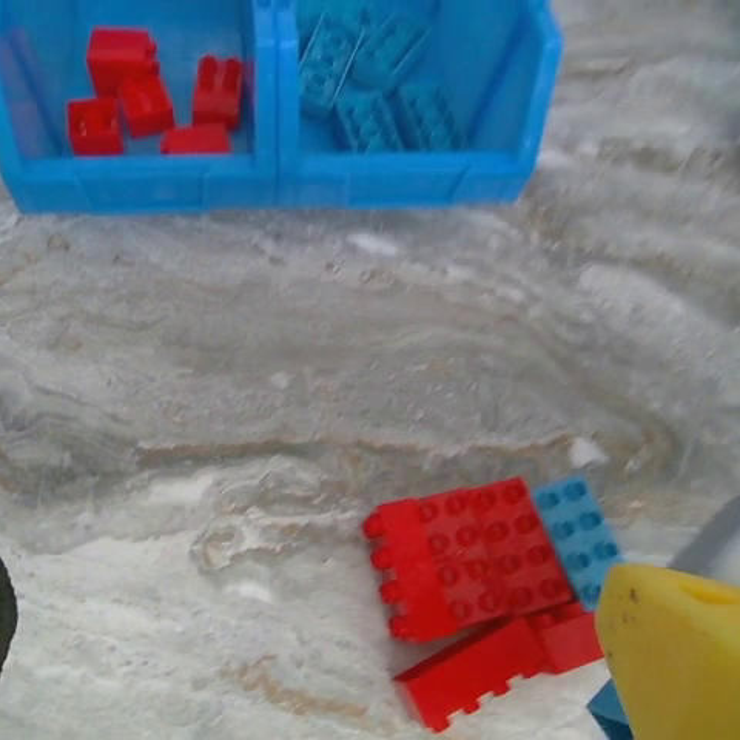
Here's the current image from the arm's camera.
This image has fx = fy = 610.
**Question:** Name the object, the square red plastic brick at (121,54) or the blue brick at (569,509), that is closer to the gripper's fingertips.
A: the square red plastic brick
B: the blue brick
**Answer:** B: the blue brick

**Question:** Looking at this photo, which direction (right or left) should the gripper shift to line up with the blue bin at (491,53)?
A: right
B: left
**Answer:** A: right

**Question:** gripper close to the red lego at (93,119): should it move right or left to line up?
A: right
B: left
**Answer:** B: left

